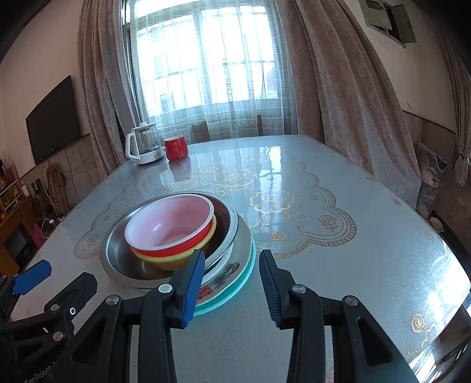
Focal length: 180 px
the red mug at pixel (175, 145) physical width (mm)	86
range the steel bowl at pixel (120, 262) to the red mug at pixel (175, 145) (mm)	536
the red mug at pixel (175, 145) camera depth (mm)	640
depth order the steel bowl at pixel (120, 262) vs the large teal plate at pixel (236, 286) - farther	steel bowl
